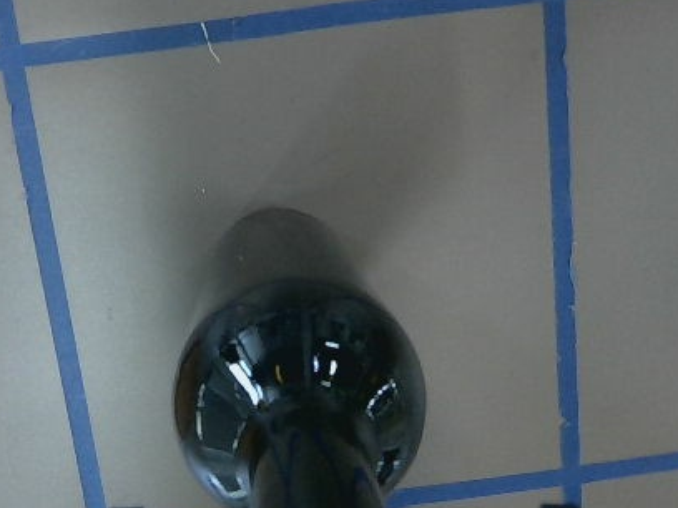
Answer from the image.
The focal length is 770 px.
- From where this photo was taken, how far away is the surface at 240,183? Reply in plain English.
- Maybe 35.2 cm.
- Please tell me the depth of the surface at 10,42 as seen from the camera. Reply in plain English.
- The depth is 32.7 cm.
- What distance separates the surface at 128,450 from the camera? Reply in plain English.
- Roughly 37.3 cm.
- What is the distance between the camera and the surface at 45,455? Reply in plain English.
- Approximately 36.9 cm.
